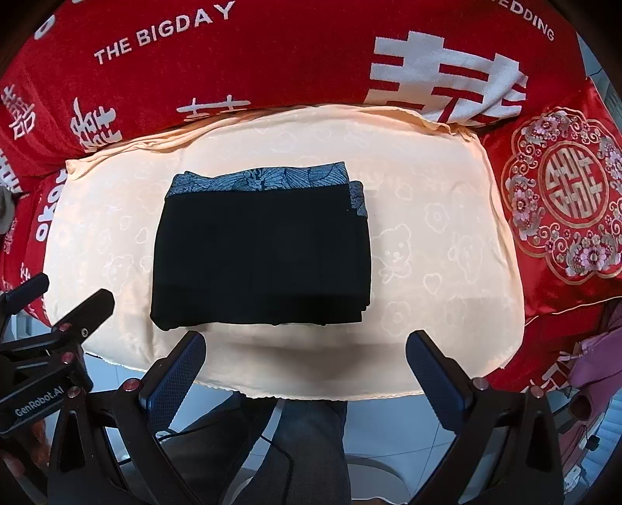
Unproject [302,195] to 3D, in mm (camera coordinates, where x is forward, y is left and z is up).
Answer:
(284, 5, 83)

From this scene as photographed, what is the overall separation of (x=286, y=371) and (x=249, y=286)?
163 millimetres

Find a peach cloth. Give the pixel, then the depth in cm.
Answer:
[439,253], 34.8 cm

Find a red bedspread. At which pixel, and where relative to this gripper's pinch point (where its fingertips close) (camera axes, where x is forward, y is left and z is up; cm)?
(233, 66), offset (15.8, 12.3, 36.9)

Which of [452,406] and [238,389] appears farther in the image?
[238,389]

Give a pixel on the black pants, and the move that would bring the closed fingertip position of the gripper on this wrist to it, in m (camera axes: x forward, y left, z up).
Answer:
(261, 253), offset (0.150, 0.054, 0.049)

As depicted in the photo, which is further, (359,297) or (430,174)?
(430,174)

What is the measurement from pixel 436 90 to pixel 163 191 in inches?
22.30

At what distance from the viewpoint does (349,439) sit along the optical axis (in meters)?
0.81

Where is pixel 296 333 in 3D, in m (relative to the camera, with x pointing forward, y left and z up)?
(0.347, 0.015, -0.104)

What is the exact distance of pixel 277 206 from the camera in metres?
0.29

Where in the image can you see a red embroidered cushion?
[564,194]

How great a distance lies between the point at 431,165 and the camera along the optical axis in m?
0.37

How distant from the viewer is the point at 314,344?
345mm

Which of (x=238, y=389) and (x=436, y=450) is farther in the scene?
(x=436, y=450)

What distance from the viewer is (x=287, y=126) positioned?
1.313 ft

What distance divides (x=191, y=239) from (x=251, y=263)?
89 mm

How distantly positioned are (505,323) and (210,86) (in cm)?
69.4

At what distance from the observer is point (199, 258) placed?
0.28 metres

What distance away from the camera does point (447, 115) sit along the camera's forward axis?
346 millimetres

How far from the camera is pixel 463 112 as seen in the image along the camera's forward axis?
1.060 feet
